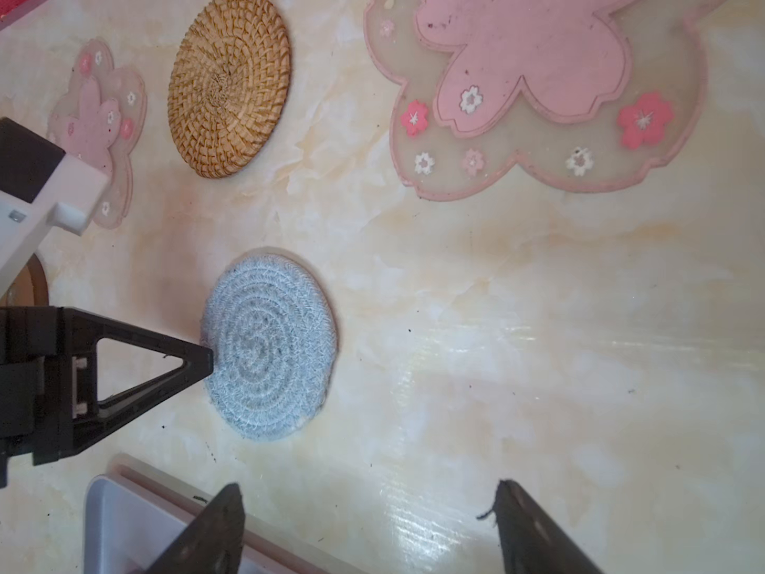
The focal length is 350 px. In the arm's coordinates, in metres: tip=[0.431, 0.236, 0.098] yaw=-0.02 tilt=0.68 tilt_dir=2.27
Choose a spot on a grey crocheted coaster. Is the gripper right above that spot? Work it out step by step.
Grey crocheted coaster: pixel (267, 318)
Where the gripper would land: (445, 419)
Offset right in the image ≈ -0.107 m
Offset up in the image ≈ 0.044 m
Image right, in the arm's axes = (cos(yaw), sin(yaw)) = (cos(-0.02), sin(-0.02)) = (1.000, -0.020)
Image up, in the arm's axes = (-sin(yaw), cos(yaw)) = (0.020, 1.000)
Move = offset right × image right + offset up × image up = -0.107 × (1.000, -0.020) + 0.044 × (0.020, 1.000) = (-0.106, 0.046) m
Goal = tip + move = (0.431, 0.236) + (-0.106, 0.046) = (0.325, 0.282) m
Length of the move = √((-0.106)² + 0.046²) = 0.116 m
Lined up (within 0.02 m)? 0.116 ≥ 0.02, so no
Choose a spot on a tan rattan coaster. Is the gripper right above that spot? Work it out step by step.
Tan rattan coaster: pixel (229, 84)
Where the gripper would land: (445, 419)
Offset right in the image ≈ -0.135 m
Offset up in the image ≈ 0.183 m
Image right, in the arm's axes = (cos(yaw), sin(yaw)) = (cos(-0.02), sin(-0.02)) = (1.000, -0.020)
Image up, in the arm's axes = (-sin(yaw), cos(yaw)) = (0.020, 1.000)
Move = offset right × image right + offset up × image up = -0.135 × (1.000, -0.020) + 0.183 × (0.020, 1.000) = (-0.131, 0.186) m
Goal = tip + move = (0.431, 0.236) + (-0.131, 0.186) = (0.300, 0.422) m
Length of the move = √((-0.131)² + 0.186²) = 0.228 m
Lined up (within 0.02 m)? 0.228 ≥ 0.02, so no
